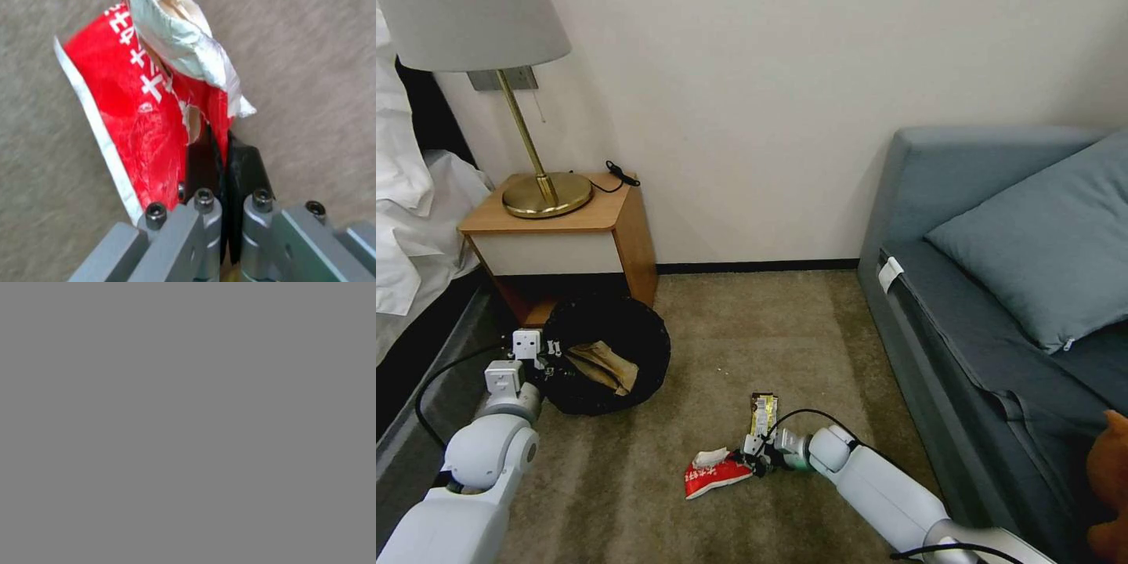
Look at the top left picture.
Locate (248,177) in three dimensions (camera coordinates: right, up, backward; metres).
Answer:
(0.027, -0.012, -0.104)

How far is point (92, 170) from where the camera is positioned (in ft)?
0.519

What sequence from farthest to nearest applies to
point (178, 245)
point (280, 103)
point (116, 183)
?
point (280, 103)
point (116, 183)
point (178, 245)

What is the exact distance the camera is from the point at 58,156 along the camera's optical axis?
159mm

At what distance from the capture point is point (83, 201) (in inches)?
6.01

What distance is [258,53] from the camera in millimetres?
202

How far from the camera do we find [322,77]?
20.0 cm

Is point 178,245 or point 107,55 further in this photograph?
point 107,55

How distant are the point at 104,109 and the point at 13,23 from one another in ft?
0.327

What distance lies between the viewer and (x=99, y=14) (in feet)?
0.651

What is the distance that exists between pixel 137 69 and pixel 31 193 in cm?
8.9

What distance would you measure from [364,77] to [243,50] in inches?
4.33

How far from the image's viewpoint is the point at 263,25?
0.698 feet

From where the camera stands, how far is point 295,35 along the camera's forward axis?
0.213 meters

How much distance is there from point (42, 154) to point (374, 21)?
0.302 meters

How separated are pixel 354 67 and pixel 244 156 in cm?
16.2

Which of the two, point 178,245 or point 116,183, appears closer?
point 178,245

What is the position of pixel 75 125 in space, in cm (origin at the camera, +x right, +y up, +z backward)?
(-7.7, 0.8, -16.6)

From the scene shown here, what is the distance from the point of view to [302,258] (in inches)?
2.82

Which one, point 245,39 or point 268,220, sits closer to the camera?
point 268,220

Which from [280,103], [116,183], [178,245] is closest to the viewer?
[178,245]

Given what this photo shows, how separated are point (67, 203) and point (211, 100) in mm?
102

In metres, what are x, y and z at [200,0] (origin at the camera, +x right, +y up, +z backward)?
(0.011, 0.095, -0.216)
